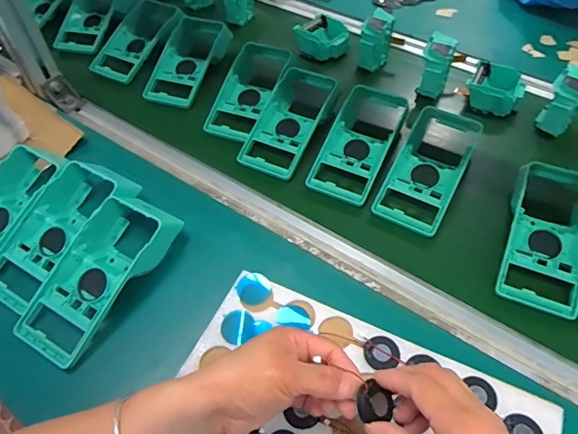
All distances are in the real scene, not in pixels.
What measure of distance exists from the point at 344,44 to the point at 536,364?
56.4 centimetres

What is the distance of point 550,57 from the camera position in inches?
29.52

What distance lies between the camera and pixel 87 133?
0.624 meters

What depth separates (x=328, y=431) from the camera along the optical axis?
0.385m

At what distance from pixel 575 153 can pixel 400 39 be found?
0.316 meters

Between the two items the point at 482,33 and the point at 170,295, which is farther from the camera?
the point at 482,33

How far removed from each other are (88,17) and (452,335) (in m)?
0.834

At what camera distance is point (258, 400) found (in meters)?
0.296

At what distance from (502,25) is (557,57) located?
5.18 inches

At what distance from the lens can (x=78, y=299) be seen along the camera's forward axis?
1.515 feet

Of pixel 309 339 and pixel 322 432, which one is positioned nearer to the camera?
pixel 309 339

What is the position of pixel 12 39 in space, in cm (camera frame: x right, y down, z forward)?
(-40.1, -25.7, 63.4)

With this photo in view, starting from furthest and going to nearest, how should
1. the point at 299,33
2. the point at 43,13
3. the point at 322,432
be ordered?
the point at 43,13 → the point at 299,33 → the point at 322,432

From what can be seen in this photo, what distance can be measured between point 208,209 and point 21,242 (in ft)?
0.710

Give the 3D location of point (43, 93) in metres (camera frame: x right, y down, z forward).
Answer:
(-0.372, -0.186, 0.662)

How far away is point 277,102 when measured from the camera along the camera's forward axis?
0.641 m

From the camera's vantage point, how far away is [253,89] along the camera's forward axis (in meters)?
0.676

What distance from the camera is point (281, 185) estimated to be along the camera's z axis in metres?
0.593

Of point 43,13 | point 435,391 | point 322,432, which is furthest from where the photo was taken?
point 43,13

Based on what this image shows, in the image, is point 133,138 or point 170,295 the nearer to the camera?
point 170,295

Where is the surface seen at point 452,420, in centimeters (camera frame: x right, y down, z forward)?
(9.8, 12.1, 26.3)

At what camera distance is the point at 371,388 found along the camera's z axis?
0.317m

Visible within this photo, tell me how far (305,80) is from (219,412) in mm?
522
